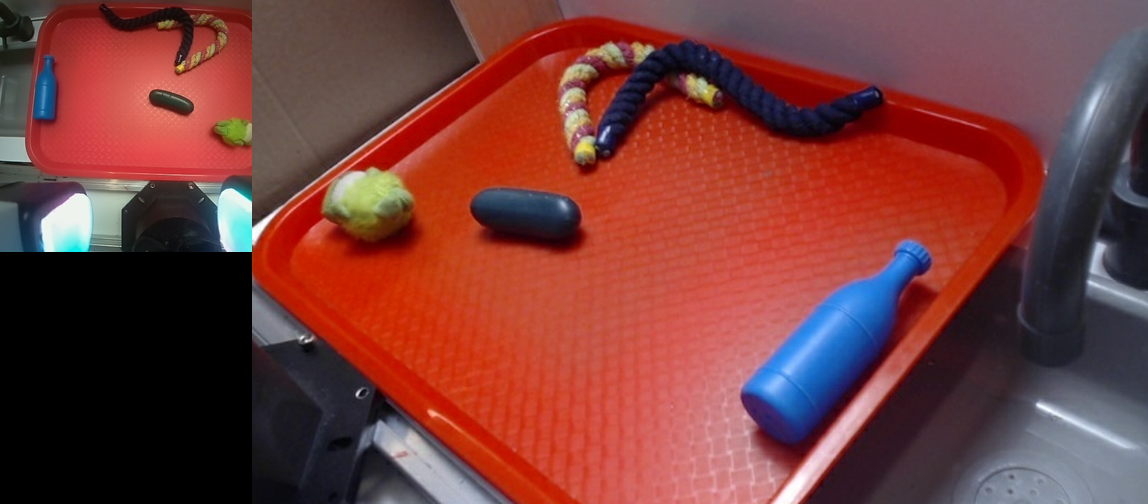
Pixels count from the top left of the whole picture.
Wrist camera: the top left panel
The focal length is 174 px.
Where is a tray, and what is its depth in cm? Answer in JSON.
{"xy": [121, 153], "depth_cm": 29.5}
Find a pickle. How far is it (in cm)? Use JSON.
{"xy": [172, 101], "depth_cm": 28.1}
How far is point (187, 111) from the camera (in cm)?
28.4
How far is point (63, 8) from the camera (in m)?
0.305
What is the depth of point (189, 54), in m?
0.310
